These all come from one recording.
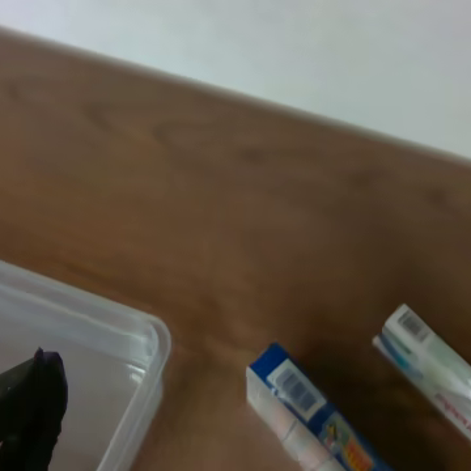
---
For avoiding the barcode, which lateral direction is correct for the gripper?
left
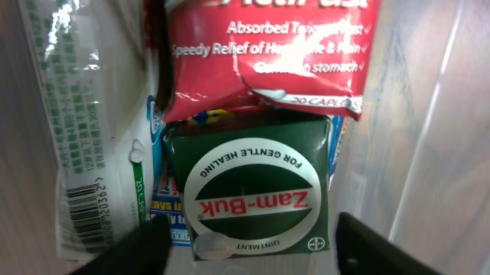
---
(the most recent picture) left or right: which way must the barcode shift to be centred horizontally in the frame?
right
